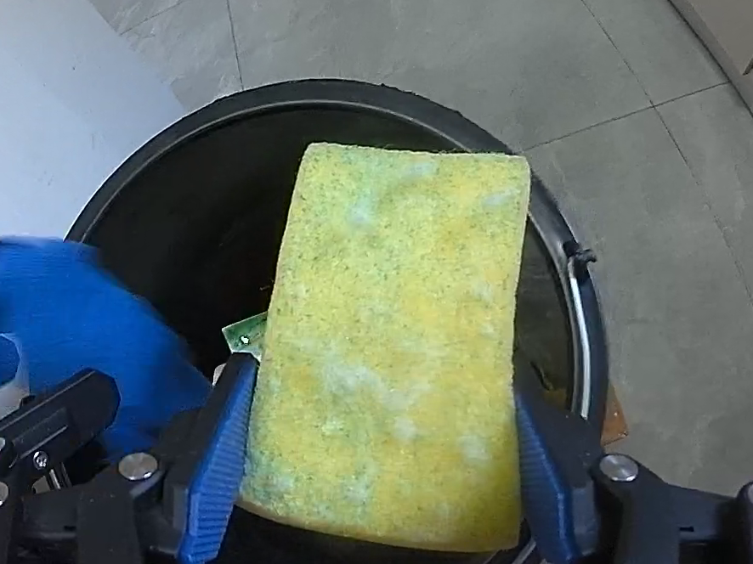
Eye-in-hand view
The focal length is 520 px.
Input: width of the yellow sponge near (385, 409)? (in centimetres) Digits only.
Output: 5.5
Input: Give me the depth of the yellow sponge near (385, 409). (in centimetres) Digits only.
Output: 10.6
